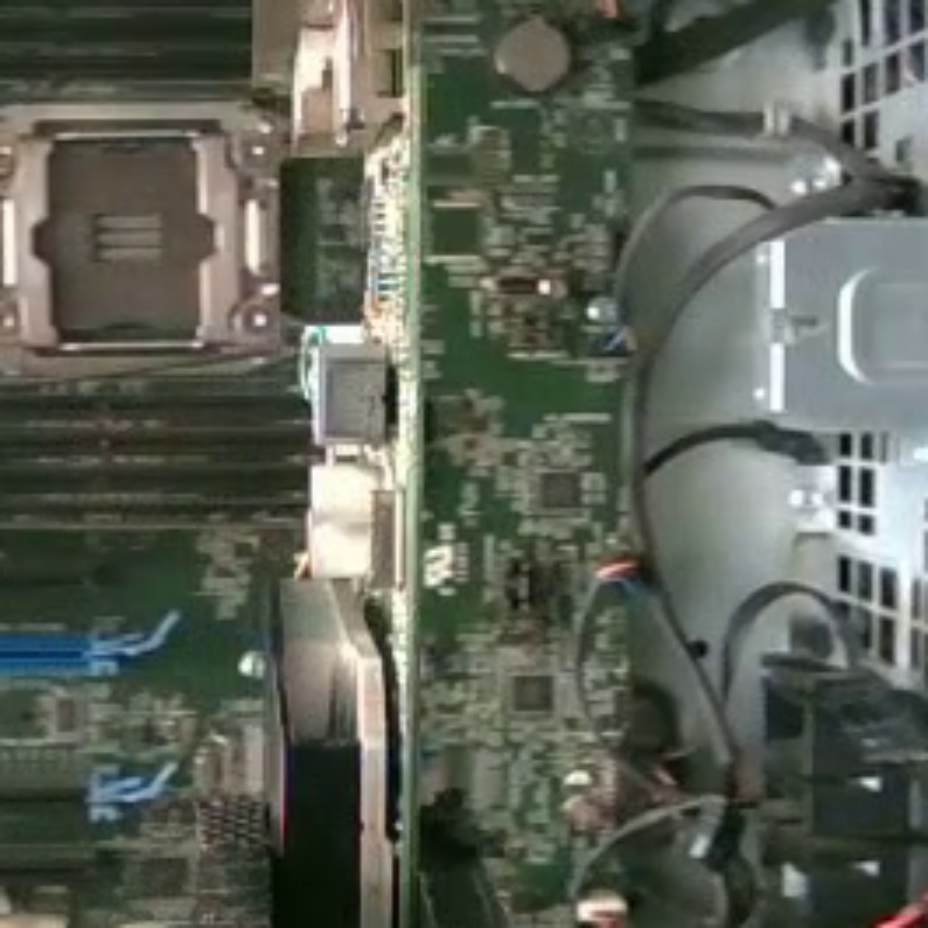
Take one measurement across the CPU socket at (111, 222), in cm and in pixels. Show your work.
True span ≈ 7.4 cm
Edges: (109, 103), (114, 369)
Span in pixels = √((114 − 109)² + (369 − 103)²) = 266 px
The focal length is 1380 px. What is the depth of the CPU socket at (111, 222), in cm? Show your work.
Depth = focal length × true span ÷ span in pixels = 1380 × 7.4 ÷ 266 = 38.4 cm
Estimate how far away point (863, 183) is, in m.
0.327
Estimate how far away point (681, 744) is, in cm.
40.2
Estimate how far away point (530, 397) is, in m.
0.393
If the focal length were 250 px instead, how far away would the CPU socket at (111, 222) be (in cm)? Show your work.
Depth = focal length × true span ÷ span in pixels = 250 × 7.4 ÷ 266 = 7.0 cm
